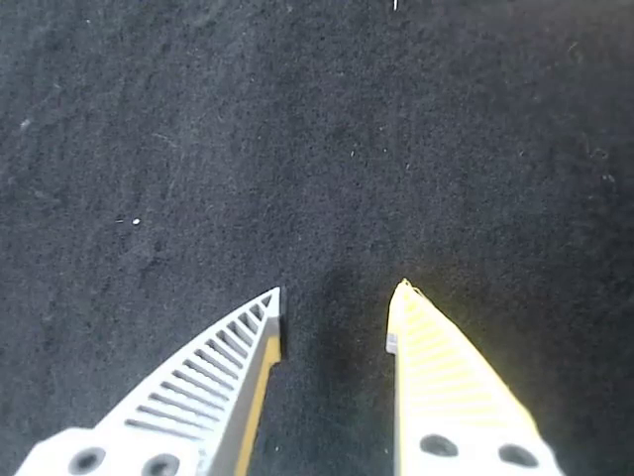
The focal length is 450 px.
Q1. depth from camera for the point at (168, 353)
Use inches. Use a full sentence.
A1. Along the camera's viewing axis, the point at (168, 353) is 6.0 inches out.

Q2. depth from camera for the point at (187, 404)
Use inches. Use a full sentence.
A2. Along the camera's viewing axis, the point at (187, 404) is 3.4 inches out.

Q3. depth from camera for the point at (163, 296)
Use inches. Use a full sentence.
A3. Along the camera's viewing axis, the point at (163, 296) is 6.1 inches out.

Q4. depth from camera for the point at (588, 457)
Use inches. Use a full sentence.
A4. Along the camera's viewing axis, the point at (588, 457) is 4.8 inches out.

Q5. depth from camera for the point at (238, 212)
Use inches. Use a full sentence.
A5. Along the camera's viewing axis, the point at (238, 212) is 5.9 inches out.

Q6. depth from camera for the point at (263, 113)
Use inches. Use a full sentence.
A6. Along the camera's viewing axis, the point at (263, 113) is 6.0 inches out.

